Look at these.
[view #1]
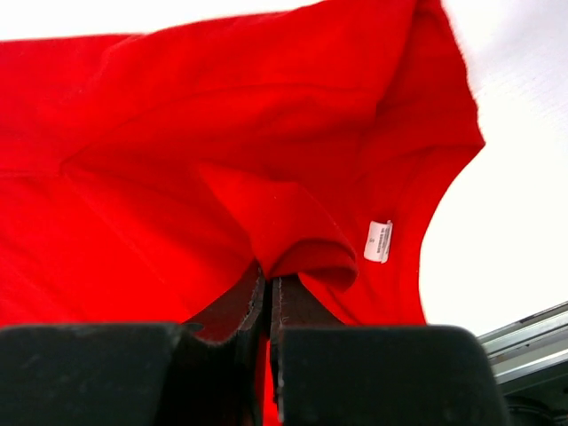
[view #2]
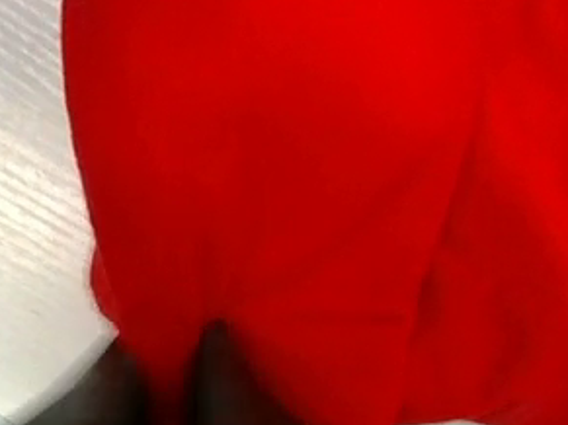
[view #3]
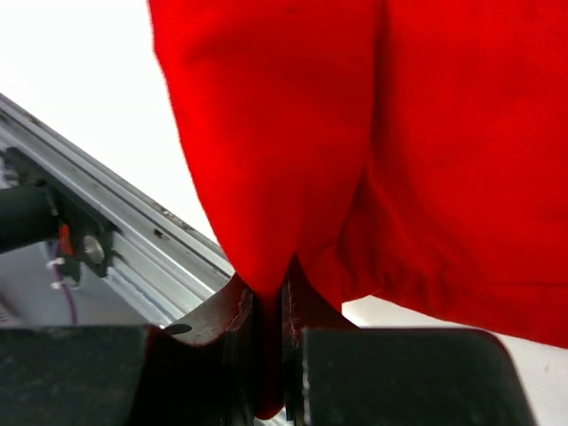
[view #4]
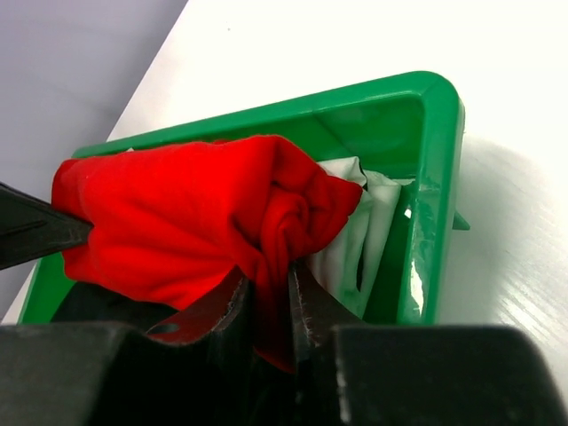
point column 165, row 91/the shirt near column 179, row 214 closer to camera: the shirt near column 179, row 214
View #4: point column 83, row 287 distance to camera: 29.3cm
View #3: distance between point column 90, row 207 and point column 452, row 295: 30.6cm
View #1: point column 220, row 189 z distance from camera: 23.1cm
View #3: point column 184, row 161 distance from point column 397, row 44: 15.9cm
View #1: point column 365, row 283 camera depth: 25.9cm
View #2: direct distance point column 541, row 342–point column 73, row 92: 12.5cm
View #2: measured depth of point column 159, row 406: 12.8cm
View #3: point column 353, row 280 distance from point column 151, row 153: 17.5cm
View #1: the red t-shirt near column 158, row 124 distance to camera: 22.8cm
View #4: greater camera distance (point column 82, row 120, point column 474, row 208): point column 82, row 120
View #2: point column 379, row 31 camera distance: 17.5cm
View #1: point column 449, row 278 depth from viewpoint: 25.1cm
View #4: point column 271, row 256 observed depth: 11.6cm
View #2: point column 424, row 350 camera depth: 18.7cm
